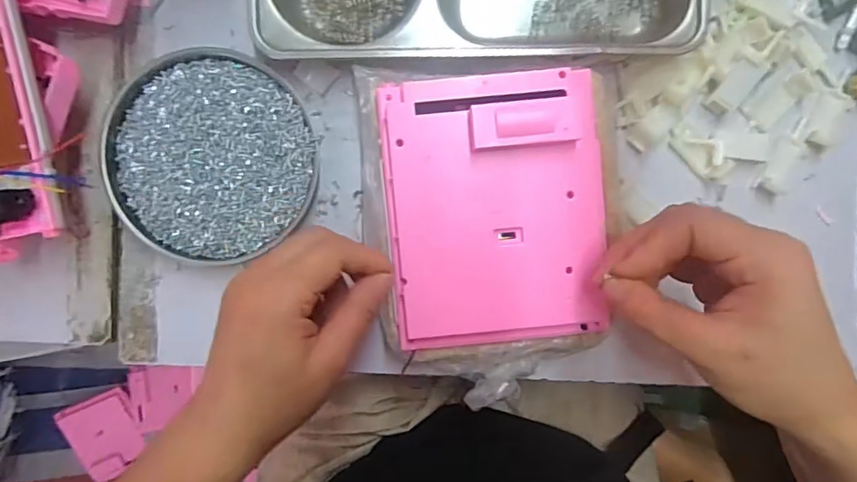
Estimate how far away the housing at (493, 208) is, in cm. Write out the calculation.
Edge pixels: (482, 75), (507, 342)
Actual span: about 15.7 cm
Apparent span = sqrt((507 - 482)^2 + (342 - 75)^2) = 268 px
Focal length: about 530 px
Distance = focal length * actual span / apparent span = 530 * 15.7 / 268 = 31.0 cm
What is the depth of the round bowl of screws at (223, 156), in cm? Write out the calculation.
Edge pixels: (100, 156), (318, 156)
Actual span: about 14.3 cm
Apparent span = 318 - 100 = 218 px
Distance = focal length * actual span / apparent span = 530 * 14.3 / 218 = 34.8 cm
